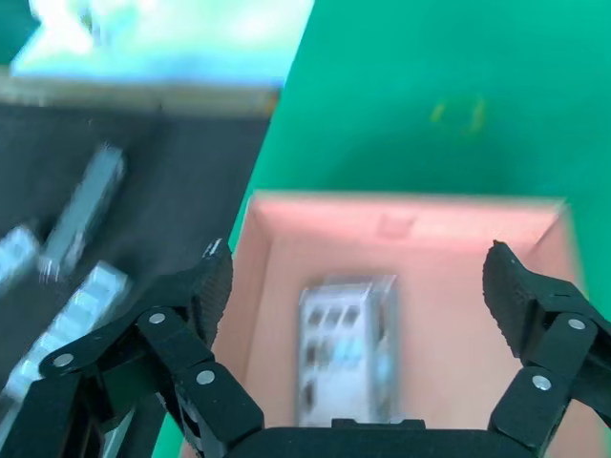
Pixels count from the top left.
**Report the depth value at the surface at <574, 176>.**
The surface at <574, 176> sits about 28.1 centimetres away.

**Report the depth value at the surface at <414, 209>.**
The surface at <414, 209> sits about 25.7 centimetres away.

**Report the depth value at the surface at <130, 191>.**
The surface at <130, 191> sits about 44.6 centimetres away.

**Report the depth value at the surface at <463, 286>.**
The surface at <463, 286> sits about 27.2 centimetres away.

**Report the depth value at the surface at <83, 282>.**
The surface at <83, 282> sits about 40.4 centimetres away.

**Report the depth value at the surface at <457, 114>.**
The surface at <457, 114> sits about 32.2 centimetres away.

